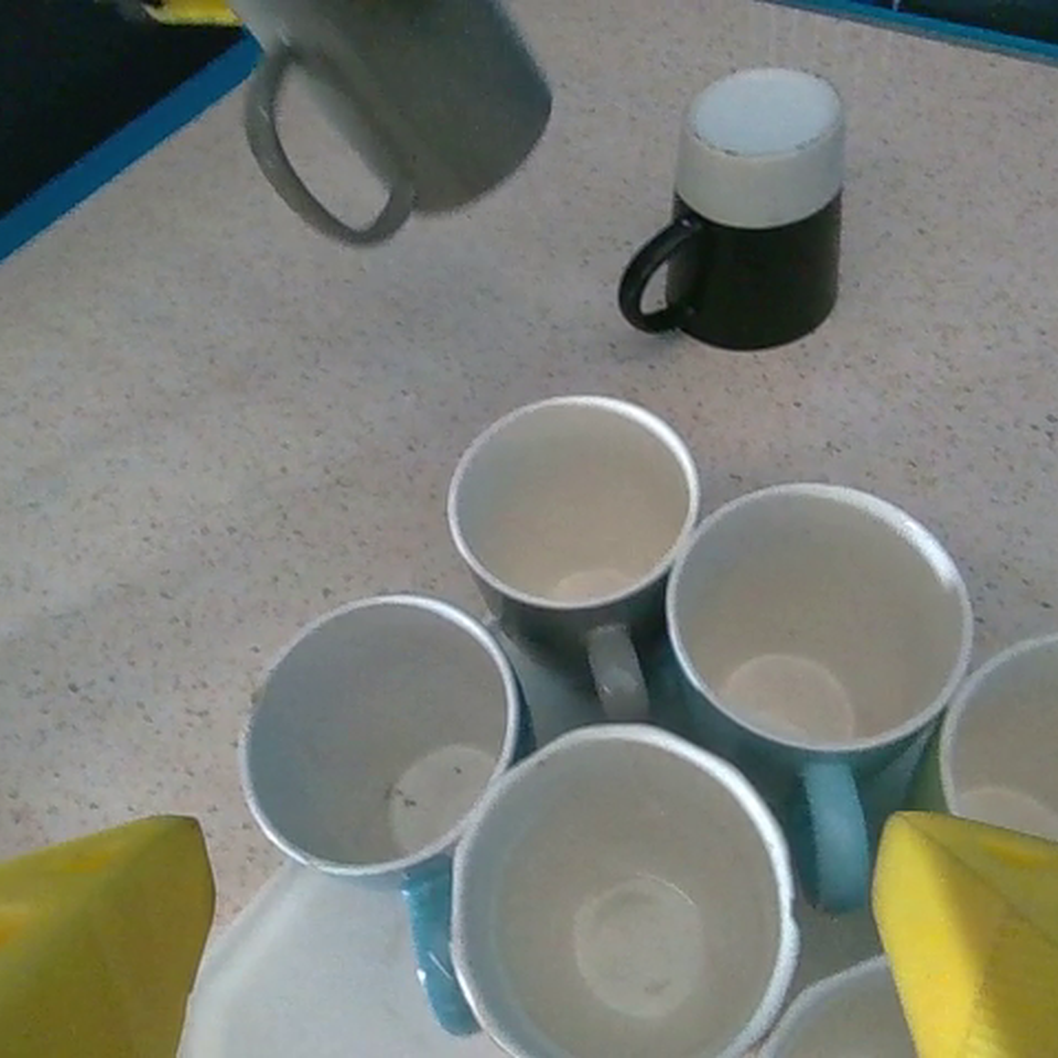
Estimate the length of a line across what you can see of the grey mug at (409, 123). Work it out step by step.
Real size ≈ 10.9 cm
Edge pixels: (243, 123), (545, 123)
Apparent size = 545 - 243 = 302 px
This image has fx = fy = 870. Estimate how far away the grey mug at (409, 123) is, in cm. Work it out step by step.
Distance from the camera = focal length × real size / apparent size = 870 × 10.9 / 302 = 31.4 cm
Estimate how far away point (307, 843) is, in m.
0.241
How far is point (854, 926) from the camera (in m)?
0.288
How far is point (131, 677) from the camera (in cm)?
38.9
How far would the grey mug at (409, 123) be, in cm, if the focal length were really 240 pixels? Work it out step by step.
Distance from the camera = focal length × real size / apparent size = 240 × 10.9 / 302 = 8.7 cm
